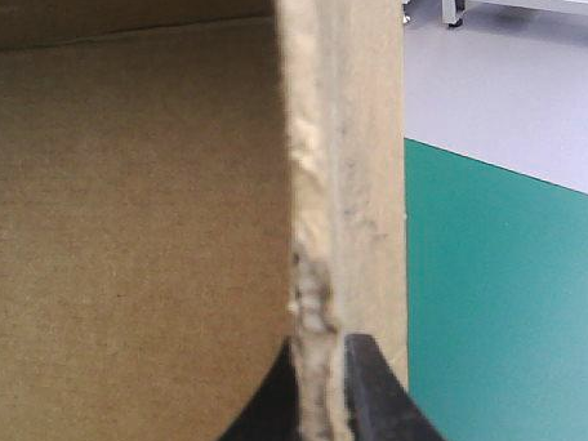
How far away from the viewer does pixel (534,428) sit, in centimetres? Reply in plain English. 52.7 cm, roughly.
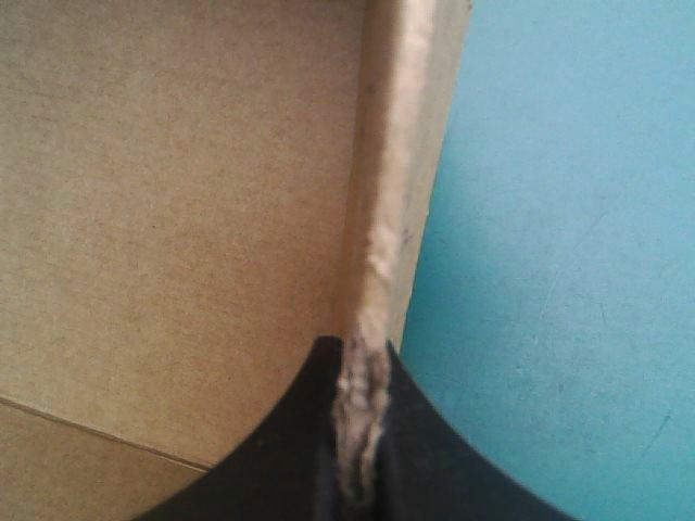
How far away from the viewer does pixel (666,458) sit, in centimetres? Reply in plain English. 25.2 cm, roughly.
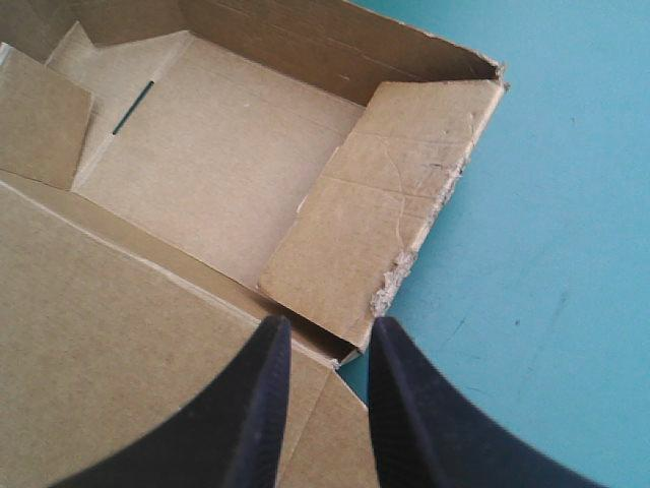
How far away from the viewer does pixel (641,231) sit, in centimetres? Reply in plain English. 37.2 cm, roughly.
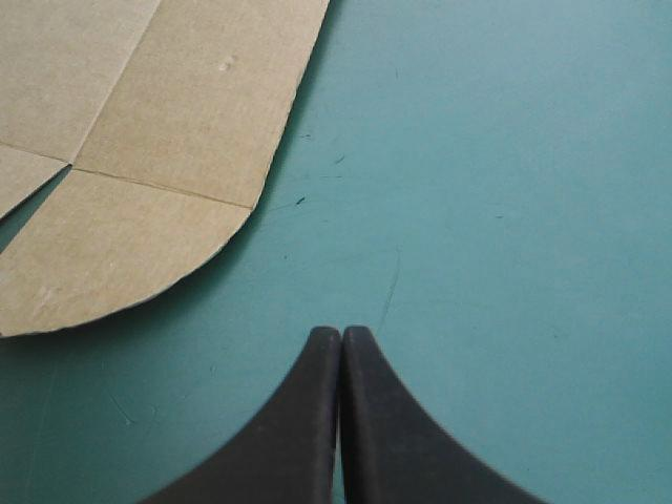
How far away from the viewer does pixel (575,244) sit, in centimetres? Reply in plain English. 23.6 cm, roughly.
